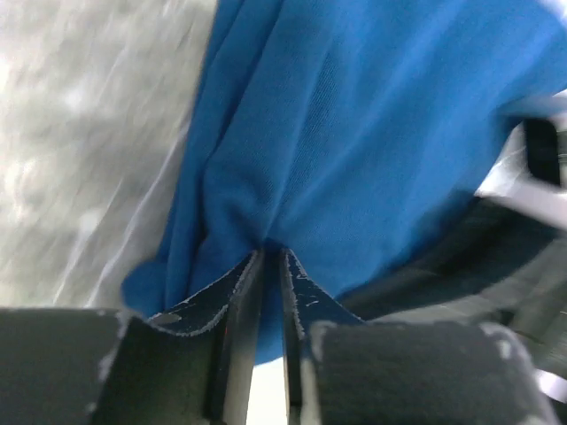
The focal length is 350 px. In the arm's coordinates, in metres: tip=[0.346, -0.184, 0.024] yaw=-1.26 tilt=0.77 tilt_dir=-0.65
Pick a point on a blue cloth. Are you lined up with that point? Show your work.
Blue cloth: at (349, 127)
Spot straight below the gripper: (267, 255)
Gap right in the picture ≈ 0.039 m
Gap up in the picture ≈ 0.050 m
Picture right, in the arm's axes = (cos(yaw), sin(yaw)) = (cos(-1.26), sin(-1.26)) = (0.306, -0.952)
Picture up, in the arm's axes = (-sin(yaw), cos(yaw)) = (0.952, 0.306)
Move = gap right × picture right + gap up × picture up = 0.039 × (0.306, -0.952) + 0.050 × (0.952, 0.306) = (0.060, -0.022) m
Target = tip + move = (0.346, -0.184) + (0.060, -0.022) = (0.406, -0.206) m
Distance to move = √(0.060² + (-0.022)²) = 0.064 m
Lined up (within 0.02 m)? 0.064 ≥ 0.02, so no
